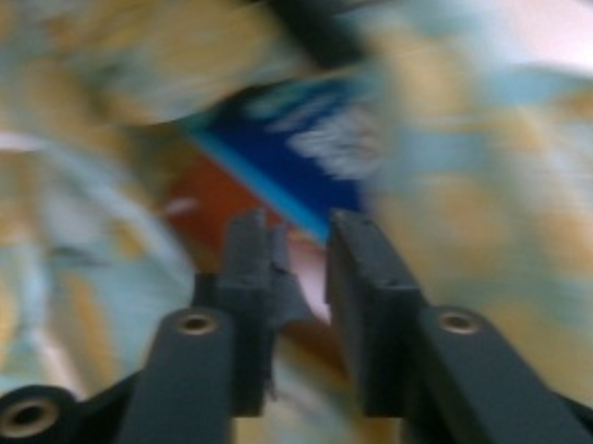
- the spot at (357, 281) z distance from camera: 0.083 m
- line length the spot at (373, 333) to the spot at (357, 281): 0.010 m
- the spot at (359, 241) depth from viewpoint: 0.092 m
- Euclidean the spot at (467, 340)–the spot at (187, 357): 0.038 m
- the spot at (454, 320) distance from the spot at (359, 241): 0.025 m
